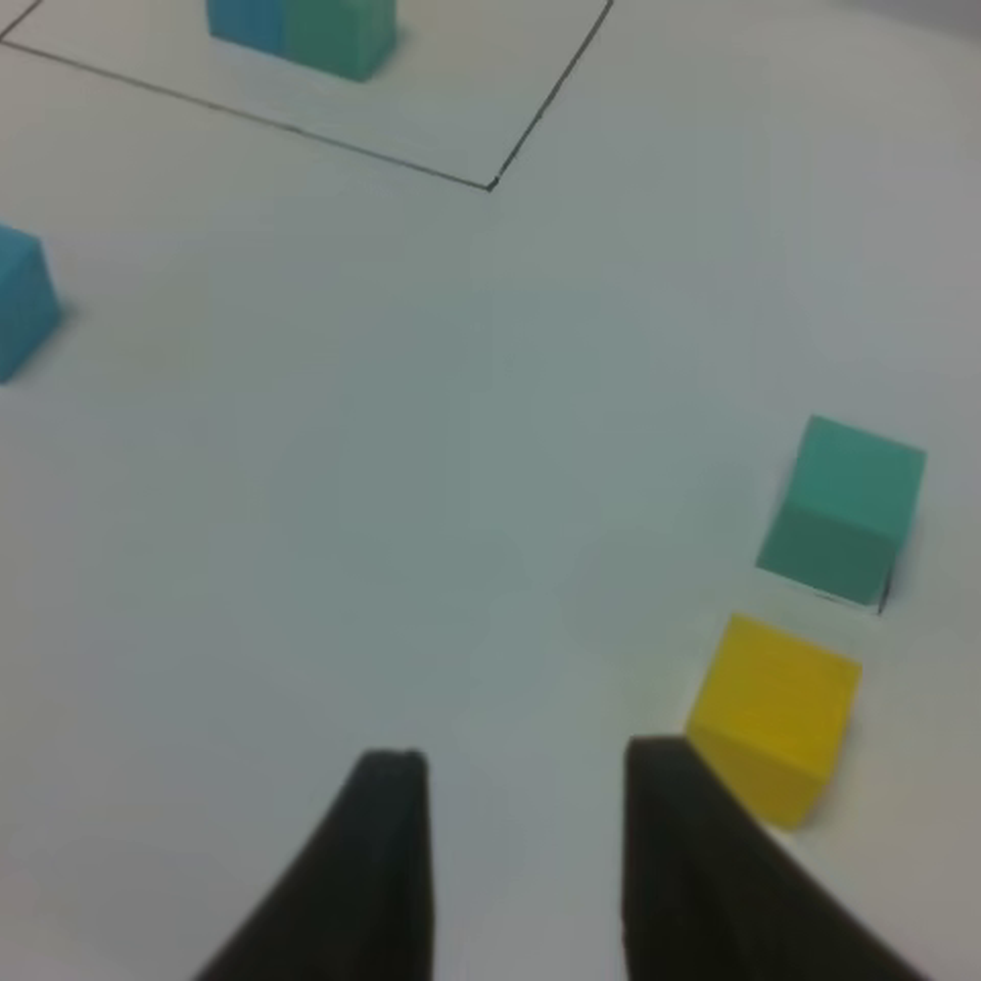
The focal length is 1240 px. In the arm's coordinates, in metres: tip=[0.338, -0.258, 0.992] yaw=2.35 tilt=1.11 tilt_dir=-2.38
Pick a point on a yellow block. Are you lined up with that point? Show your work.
Yellow block: at (775, 716)
Going straight down, the gripper lands: below the image
Gap right in the image ≈ 0.099 m
Gap up in the image ≈ 0.129 m
Image right, in the arm's axes = (cos(yaw), sin(yaw)) = (cos(2.35), sin(2.35)) = (-0.703, 0.711)
Image up, in the arm's axes = (-sin(yaw), cos(yaw)) = (-0.711, -0.703)
Move = gap right * image right + gap up * image up = 0.099 * (-0.703, 0.711) + 0.129 * (-0.711, -0.703) = (-0.161, -0.020) m
Goal = tip + move = (0.338, -0.258) + (-0.161, -0.020) = (0.177, -0.278) m
Distance to move = sqrt((-0.161)^2 + (-0.020)^2) = 0.162 m
Lined up (within 0.02 m)? 0.162 >= 0.02, so no
